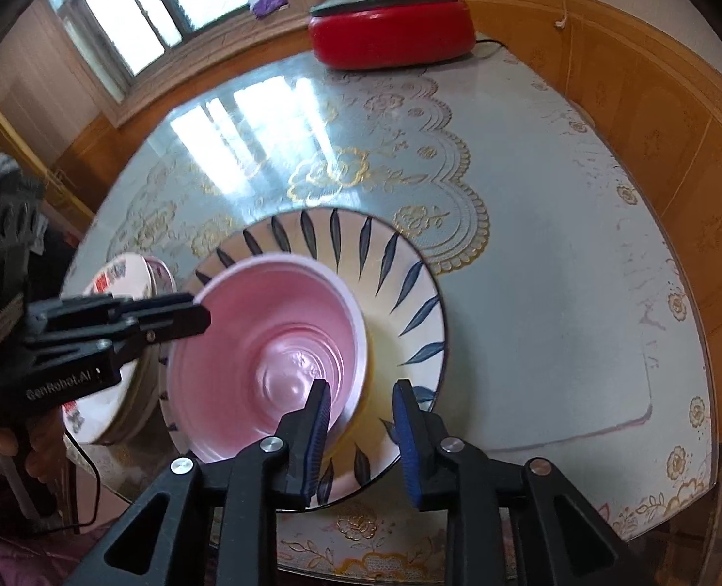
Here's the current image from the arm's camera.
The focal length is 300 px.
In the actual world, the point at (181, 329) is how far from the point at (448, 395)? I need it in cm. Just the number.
16.6

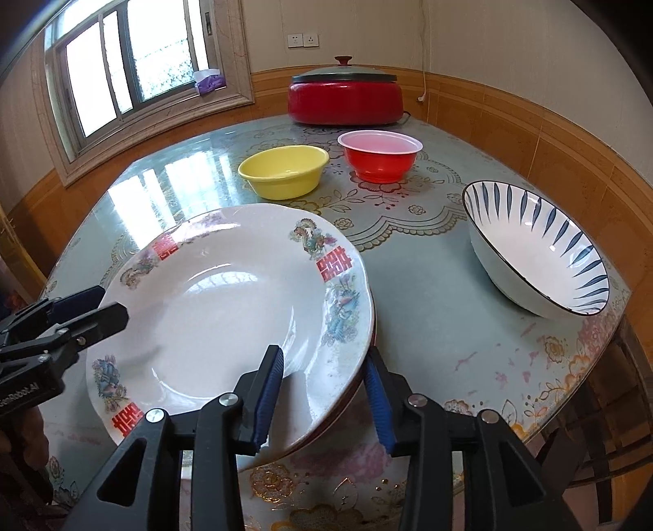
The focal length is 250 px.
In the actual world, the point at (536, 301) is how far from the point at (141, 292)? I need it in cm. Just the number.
30.4

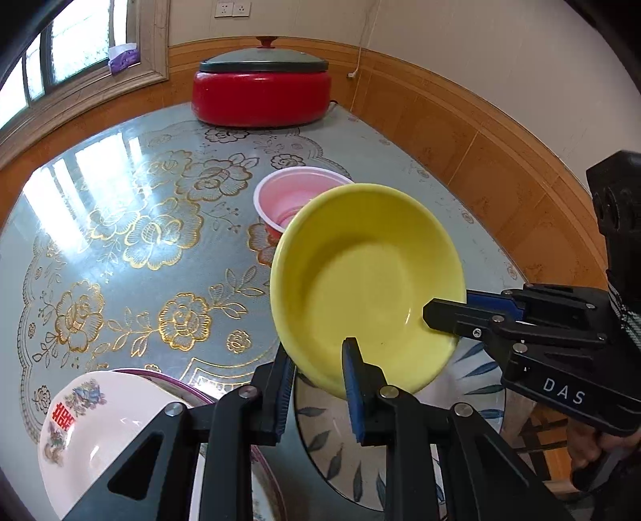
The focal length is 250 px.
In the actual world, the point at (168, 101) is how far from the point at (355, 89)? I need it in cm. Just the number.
117.3

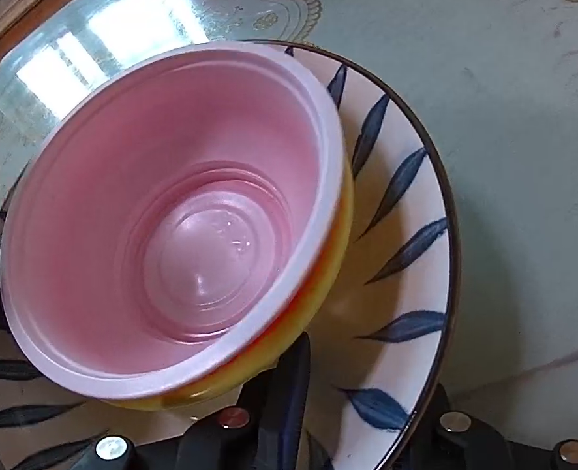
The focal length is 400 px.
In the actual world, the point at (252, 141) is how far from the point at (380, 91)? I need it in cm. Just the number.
5.0

